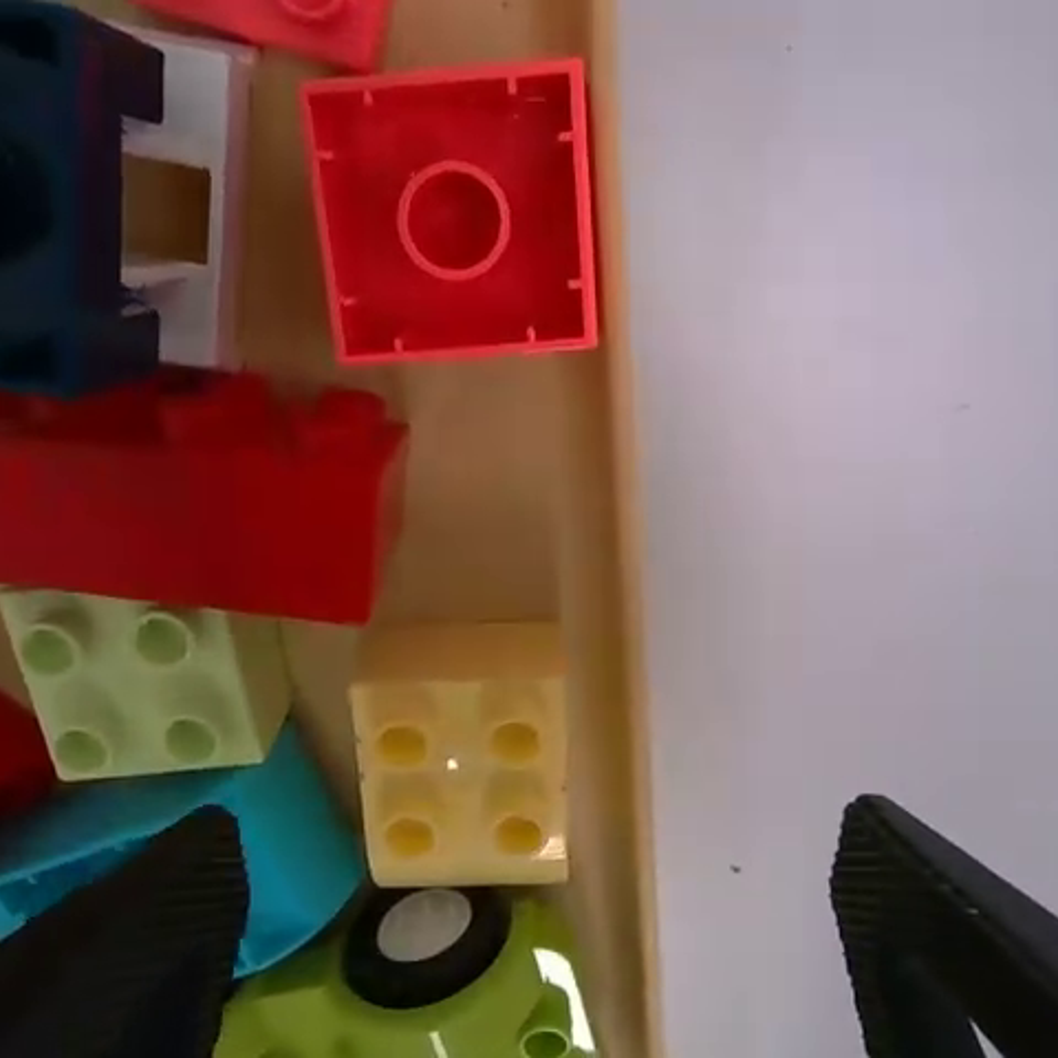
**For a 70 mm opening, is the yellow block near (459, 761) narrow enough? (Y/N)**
Y

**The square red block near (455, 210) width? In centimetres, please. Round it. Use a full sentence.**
The real-world width of the square red block near (455, 210) is close to 3 cm.

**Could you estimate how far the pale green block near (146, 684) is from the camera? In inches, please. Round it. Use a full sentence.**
Looking through the camera, the pale green block near (146, 684) is about 5 in away.

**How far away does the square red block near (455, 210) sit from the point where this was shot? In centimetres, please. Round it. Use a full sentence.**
In this image, the depth of the square red block near (455, 210) is roughly 10 cm.

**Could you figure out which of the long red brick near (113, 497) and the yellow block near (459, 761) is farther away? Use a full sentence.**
Between the long red brick near (113, 497) and the yellow block near (459, 761), the one lying at greater depth is the yellow block.

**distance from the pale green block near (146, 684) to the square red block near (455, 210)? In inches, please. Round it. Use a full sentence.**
In the real scene, the pale green block near (146, 684) and the square red block near (455, 210) are separated by 3 in, point to point.

